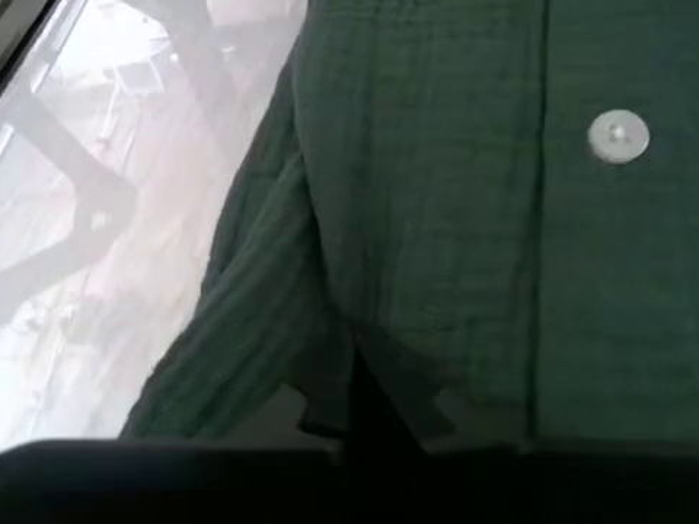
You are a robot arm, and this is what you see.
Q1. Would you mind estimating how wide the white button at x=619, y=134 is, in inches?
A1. To grasp the white button at x=619, y=134, the gripper must open about 0.5 in.

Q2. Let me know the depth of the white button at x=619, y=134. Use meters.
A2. The white button at x=619, y=134 sits 0.115 m from the camera.

